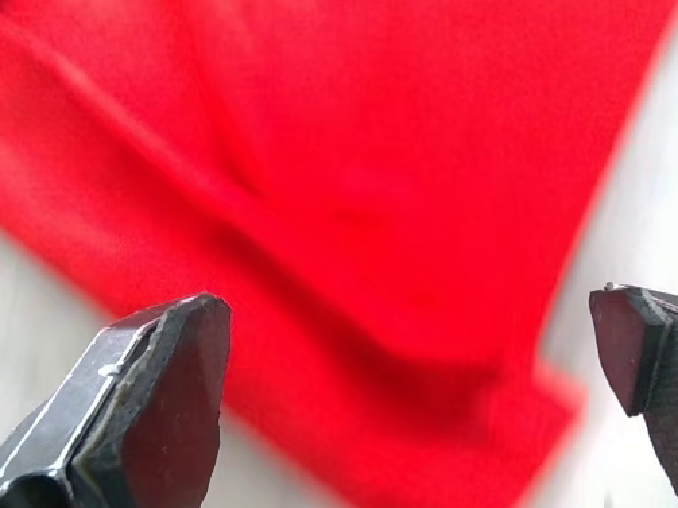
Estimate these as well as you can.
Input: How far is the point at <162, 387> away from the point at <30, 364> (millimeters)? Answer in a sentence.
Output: From the point at <162, 387> to the point at <30, 364> it is 86mm.
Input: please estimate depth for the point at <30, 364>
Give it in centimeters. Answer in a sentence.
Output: From where the picture was taken, the point at <30, 364> is about 13.5cm away.
